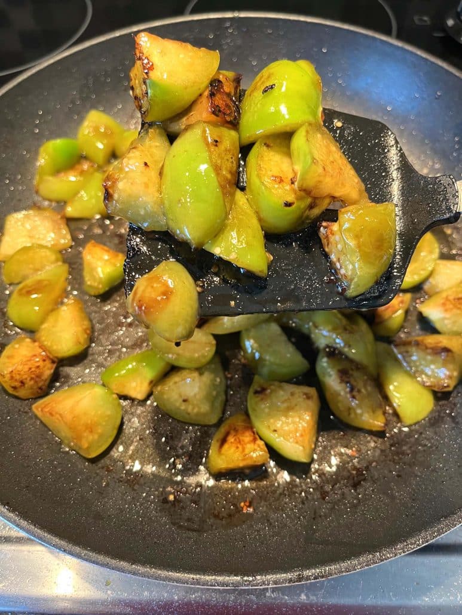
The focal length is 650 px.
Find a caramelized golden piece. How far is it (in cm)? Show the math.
Position in the image: (236, 447)
Edge pixels: (208, 469), (256, 431)
Apparent size = √((256 − 208)² + (469 − 431)²) = 61 px
Actual size ≈ 2.7 cm
Distance from the camera = focal length × actual size ÷ apparent size = 650 × 2.7 ÷ 61 = 28.8 cm
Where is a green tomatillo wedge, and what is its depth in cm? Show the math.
Position in the image: (200, 182)
Edge pixels: (189, 243), (211, 124)
Apparent size = √((211 − 189)² + (243 − 124)²) = 121 px
Actual size ≈ 4.8 cm
Distance from the camera = focal length × actual size ÷ apparent size = 650 × 4.8 ÷ 121 = 25.8 cm
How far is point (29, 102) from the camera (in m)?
0.391
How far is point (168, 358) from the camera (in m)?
0.310
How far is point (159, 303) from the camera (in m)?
0.255
